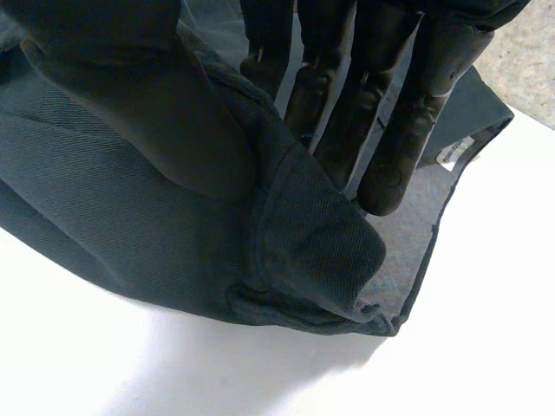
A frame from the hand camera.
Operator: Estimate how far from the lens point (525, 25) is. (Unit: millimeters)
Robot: Approx. 536 mm.
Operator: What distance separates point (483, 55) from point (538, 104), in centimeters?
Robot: Approx. 12.3 cm.
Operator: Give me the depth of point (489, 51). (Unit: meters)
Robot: Approx. 0.576 m.
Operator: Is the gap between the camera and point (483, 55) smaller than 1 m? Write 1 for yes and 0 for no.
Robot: 1
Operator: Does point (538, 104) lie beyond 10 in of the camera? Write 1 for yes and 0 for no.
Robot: 1
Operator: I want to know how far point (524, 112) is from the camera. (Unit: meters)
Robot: Approx. 0.572 m.
